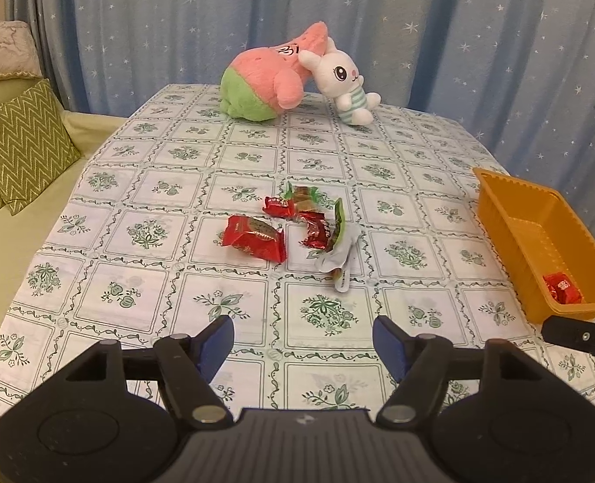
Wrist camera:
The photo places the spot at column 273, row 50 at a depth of 52 centimetres.
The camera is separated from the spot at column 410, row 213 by 42 centimetres.
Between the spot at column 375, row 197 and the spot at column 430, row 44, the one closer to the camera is the spot at column 375, row 197.
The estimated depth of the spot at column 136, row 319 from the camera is 26 centimetres.
